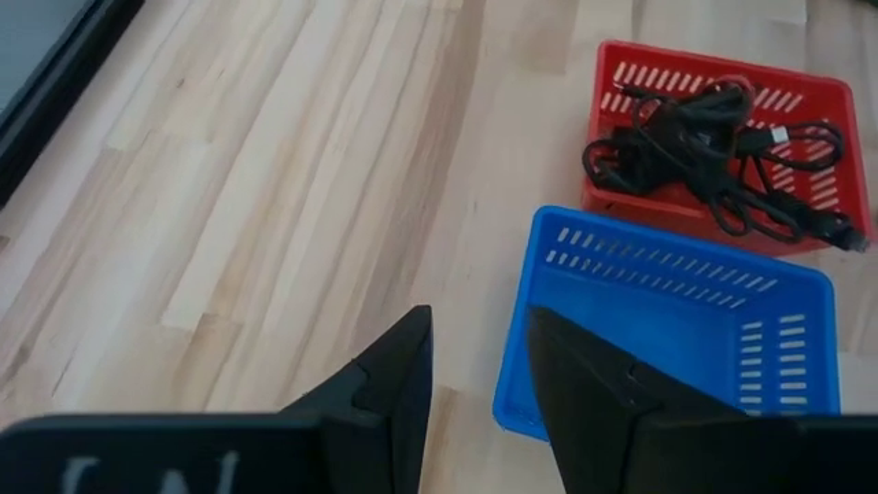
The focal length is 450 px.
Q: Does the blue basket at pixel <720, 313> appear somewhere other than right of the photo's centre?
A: No
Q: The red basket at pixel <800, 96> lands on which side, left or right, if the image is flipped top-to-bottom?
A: Right
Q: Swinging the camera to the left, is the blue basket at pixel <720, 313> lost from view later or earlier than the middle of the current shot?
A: Earlier
